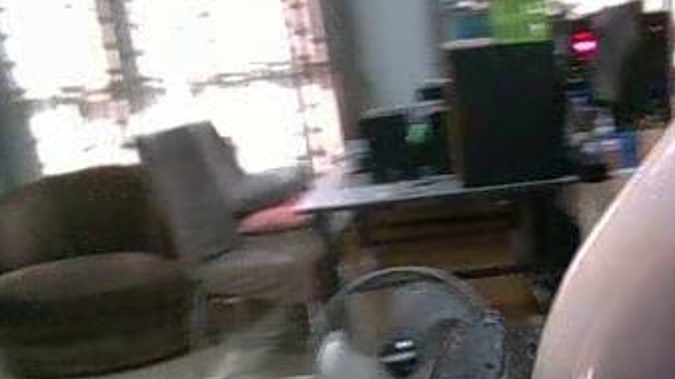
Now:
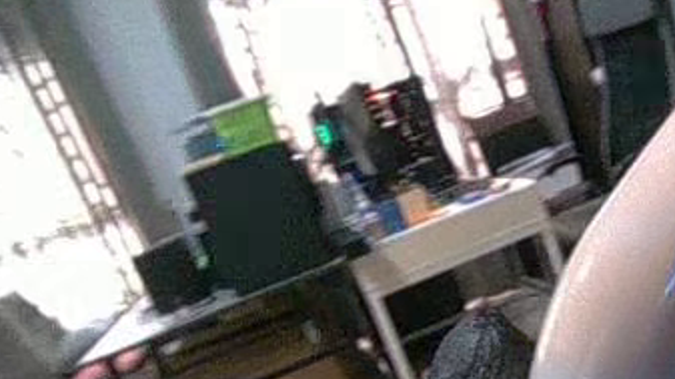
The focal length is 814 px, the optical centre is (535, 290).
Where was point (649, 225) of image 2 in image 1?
moved
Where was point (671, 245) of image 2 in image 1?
moved
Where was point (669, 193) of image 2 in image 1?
moved
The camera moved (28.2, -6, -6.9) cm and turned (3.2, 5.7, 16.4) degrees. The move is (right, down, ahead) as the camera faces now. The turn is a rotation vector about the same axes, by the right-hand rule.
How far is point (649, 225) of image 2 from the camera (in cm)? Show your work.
In image 1: it moved, so can't triangulate
Depth ≈ 6.8 cm
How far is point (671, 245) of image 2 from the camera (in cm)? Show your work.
In image 1: it moved, so can't triangulate
Depth ≈ 6.6 cm
